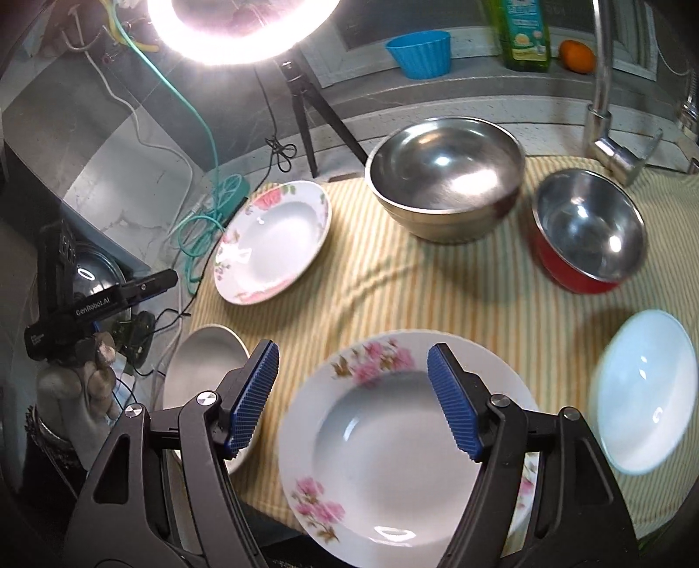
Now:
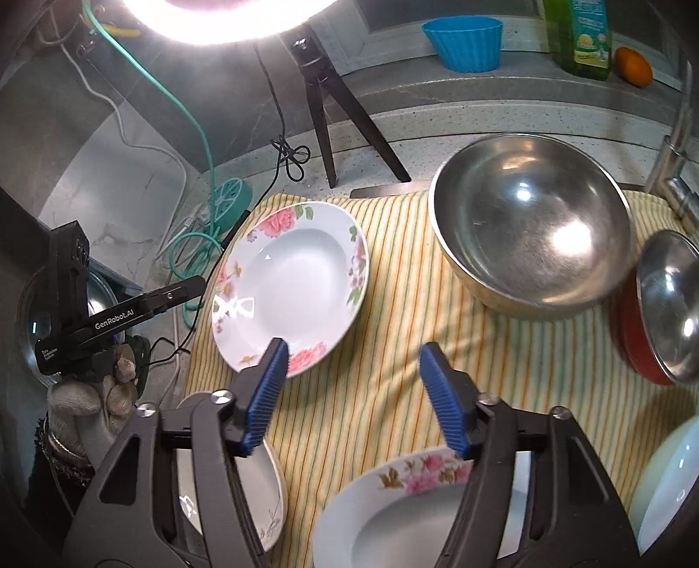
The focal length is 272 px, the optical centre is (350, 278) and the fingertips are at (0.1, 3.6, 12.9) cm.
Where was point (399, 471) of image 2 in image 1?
[347, 359]
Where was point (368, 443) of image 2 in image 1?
[328, 349]
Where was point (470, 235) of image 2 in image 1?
[398, 189]
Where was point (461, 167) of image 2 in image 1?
[392, 146]
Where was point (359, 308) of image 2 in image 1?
[322, 246]
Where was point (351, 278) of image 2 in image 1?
[318, 228]
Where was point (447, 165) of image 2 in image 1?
[381, 145]
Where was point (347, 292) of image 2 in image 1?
[316, 238]
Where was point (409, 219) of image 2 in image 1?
[367, 190]
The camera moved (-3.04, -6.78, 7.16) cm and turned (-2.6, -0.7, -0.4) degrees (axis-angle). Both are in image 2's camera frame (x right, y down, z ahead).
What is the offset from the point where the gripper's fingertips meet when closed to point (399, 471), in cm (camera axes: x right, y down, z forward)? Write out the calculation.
In image 1: (347, 359)
Lens distortion: too large to triangulate
Depth by eye ≈ 13.7 cm
Right of the camera ≈ 3.1 cm
Down from the camera ≈ 12.2 cm
Offset = (right, down, depth) - fingertips = (3.1, 12.2, 13.7) - (0.1, 3.6, 12.9) = (3.0, 8.6, 0.8) cm
Between the fingers? no
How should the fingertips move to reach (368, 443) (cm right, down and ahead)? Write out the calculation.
In image 1: (328, 349)
Lens distortion: too large to triangulate
Depth by eye ≈ 17.3 cm
Right of the camera ≈ 1.3 cm
Down from the camera ≈ 12.2 cm
Offset = (right, down, depth) - fingertips = (1.3, 12.2, 17.3) - (0.1, 3.6, 12.9) = (1.2, 8.6, 4.4) cm
Between the fingers? no
